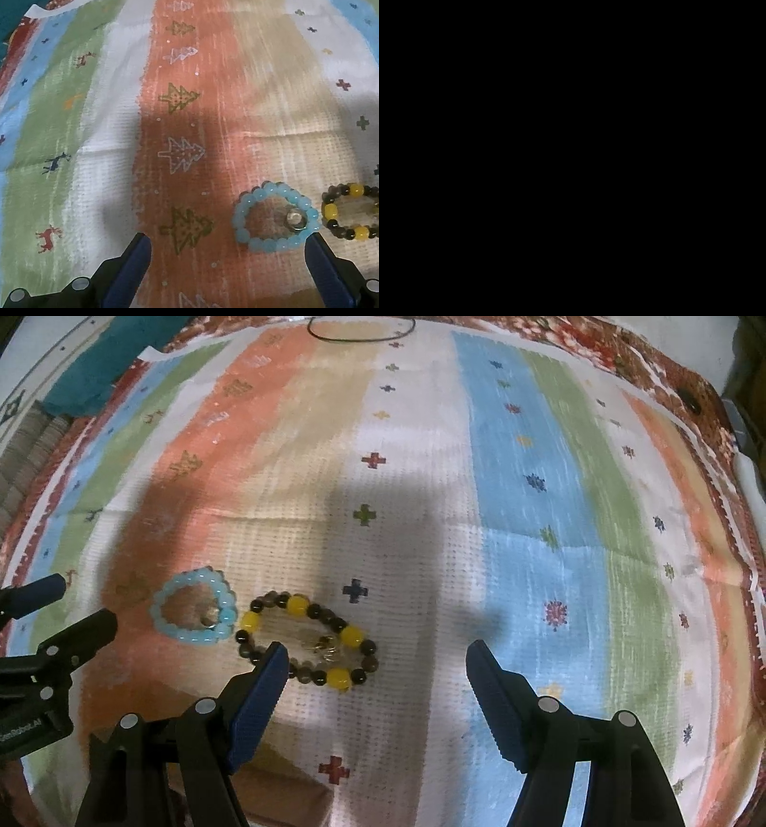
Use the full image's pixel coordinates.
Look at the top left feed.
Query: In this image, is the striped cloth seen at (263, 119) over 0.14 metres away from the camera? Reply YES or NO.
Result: YES
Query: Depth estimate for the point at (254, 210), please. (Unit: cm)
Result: 18.3 centimetres
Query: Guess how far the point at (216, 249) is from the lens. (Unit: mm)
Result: 171 millimetres
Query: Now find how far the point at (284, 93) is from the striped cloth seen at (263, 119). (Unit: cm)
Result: 4.4 centimetres
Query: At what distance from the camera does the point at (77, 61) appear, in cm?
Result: 31.1 centimetres
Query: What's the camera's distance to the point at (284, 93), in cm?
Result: 23.6 centimetres
